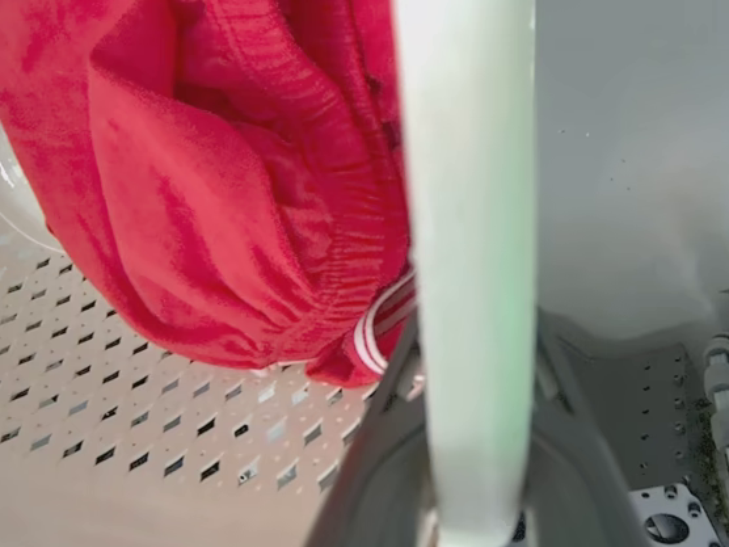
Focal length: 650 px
(1) Q: distance between point x=172, y=531 and the red garment at x=155, y=75?
Solution: About 5.2 inches, straight-line.
(2) Does the camera see point x=80, y=358 from a shorter distance than the red garment at x=155, y=75? Return a boolean.
Solution: False
(3) Point x=279, y=239 closer than 4 inches to the lens? Return a boolean.
Solution: False
(4) Point x=303, y=169 — depth?
Solution: I'd estimate 7.9 inches.
(5) Depth check: is point x=172, y=531 in front of point x=156, y=37 from the camera's point of view? Return a boolean.
Solution: True
(6) What is the depth value of point x=22, y=55?
Solution: The camera is 9.2 inches from point x=22, y=55.
(7) Tell me how far into the scene point x=95, y=198 sits, measured from the camera.
Solution: Its depth is about 9.2 inches.
(8) Point x=156, y=37 is how far from point x=80, y=358?
Solution: Close to 4.7 inches.
